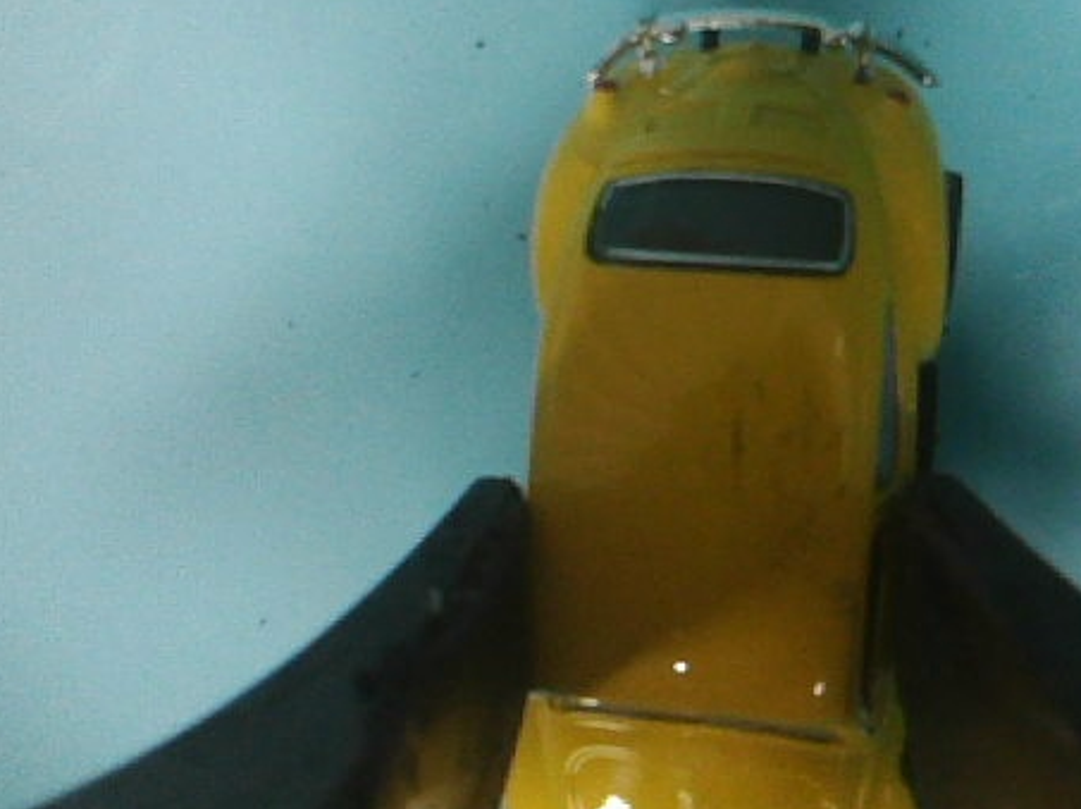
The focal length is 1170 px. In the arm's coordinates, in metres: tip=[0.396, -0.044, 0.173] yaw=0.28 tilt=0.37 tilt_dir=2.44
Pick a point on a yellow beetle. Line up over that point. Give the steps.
Yellow beetle: pixel (750, 204)
Spot straight below the gripper: (708, 623)
Error right in the picture ≈ 0.003 m
Error up in the picture ≈ 0.042 m
Picture right, in the arm's axes = (cos(yaw), sin(yaw)) = (cos(0.28), sin(0.28)) = (0.961, 0.276)
Picture up, in the arm's axes = (-sin(yaw), cos(yaw)) = (-0.276, 0.961)
Move = error right × picture right + error up × picture up = 0.003 × (0.961, 0.276) + 0.042 × (-0.276, 0.961) = (-0.009, 0.041) m
Goal = tip + move = (0.396, -0.044) + (-0.009, 0.041) = (0.387, -0.003) m
Distance to move = √((-0.009)² + 0.041²) = 0.042 m
Already lined up (within 0.02 m)? 0.042 ≥ 0.02, so no
